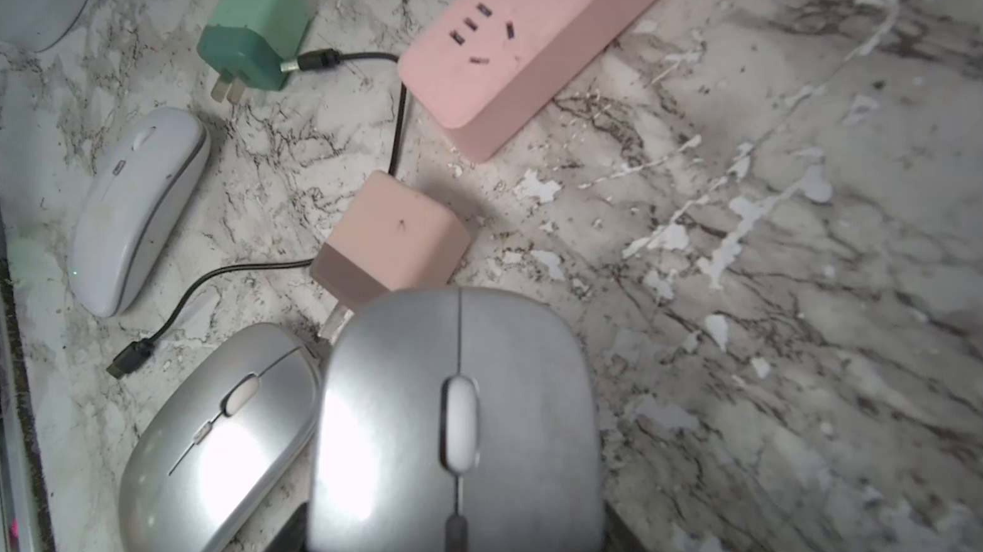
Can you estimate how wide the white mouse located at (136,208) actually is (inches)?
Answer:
Something like 1.8 inches.
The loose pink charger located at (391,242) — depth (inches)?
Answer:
It's about 5.6 inches away.
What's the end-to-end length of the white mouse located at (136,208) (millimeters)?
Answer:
109 millimeters, roughly.
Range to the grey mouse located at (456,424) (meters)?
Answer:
0.075 meters.
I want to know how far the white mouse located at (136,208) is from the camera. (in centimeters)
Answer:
Looks like 20.7 centimeters.
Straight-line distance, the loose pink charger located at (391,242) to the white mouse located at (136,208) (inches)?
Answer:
Looks like 5.9 inches.
